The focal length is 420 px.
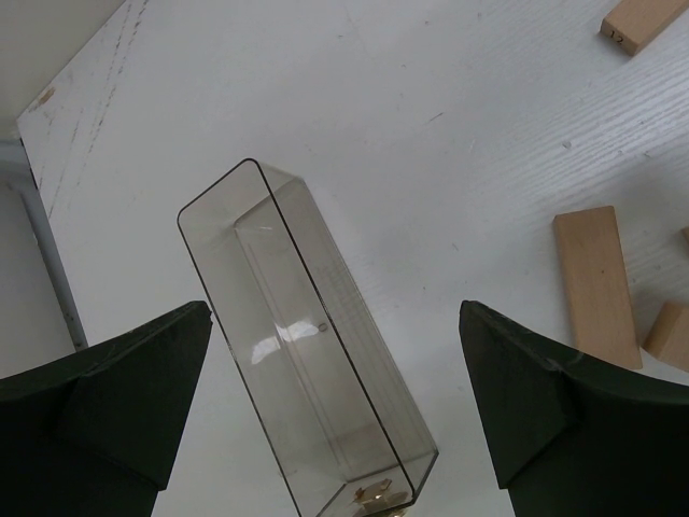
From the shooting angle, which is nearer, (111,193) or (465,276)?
(465,276)

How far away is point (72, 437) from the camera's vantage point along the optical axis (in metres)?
0.078

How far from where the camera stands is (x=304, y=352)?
0.321 metres

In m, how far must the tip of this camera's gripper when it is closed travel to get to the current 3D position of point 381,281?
0.150

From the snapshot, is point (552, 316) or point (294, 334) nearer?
point (552, 316)

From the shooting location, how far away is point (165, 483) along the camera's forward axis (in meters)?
0.117

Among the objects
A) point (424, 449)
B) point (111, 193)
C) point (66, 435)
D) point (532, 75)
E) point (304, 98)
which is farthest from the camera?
point (111, 193)

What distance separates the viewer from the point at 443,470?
27.8cm

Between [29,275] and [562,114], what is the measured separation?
1.907 ft

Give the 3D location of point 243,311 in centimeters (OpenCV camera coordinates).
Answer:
(-7.7, 3.5, 31.1)

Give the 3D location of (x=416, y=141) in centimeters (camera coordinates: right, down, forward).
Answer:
(4.7, -8.4, 28.6)

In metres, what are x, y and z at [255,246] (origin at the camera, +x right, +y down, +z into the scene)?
(-0.074, -0.015, 0.339)

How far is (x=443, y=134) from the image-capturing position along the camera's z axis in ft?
0.915

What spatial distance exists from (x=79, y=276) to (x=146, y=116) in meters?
0.180

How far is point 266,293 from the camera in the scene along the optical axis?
0.335 m

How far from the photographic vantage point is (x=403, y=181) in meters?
0.290

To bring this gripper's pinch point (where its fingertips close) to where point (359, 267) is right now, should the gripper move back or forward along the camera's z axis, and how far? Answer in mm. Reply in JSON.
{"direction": "forward", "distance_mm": 154}

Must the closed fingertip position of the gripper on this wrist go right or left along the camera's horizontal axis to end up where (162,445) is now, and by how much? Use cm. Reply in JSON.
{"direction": "left", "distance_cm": 4.5}

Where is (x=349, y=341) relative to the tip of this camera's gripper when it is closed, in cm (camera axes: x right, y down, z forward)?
(0.7, 3.9, 15.3)

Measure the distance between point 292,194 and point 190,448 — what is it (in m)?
0.242

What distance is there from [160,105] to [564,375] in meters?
0.408

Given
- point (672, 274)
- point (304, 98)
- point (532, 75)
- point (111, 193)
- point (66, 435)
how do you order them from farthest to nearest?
point (111, 193) > point (304, 98) > point (532, 75) > point (672, 274) > point (66, 435)

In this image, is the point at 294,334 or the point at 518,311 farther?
the point at 294,334

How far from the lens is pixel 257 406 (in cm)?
26.7

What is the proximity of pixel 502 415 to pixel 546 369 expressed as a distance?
0.101 feet

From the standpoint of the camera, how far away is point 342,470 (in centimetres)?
30.7

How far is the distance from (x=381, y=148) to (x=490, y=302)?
12.8cm
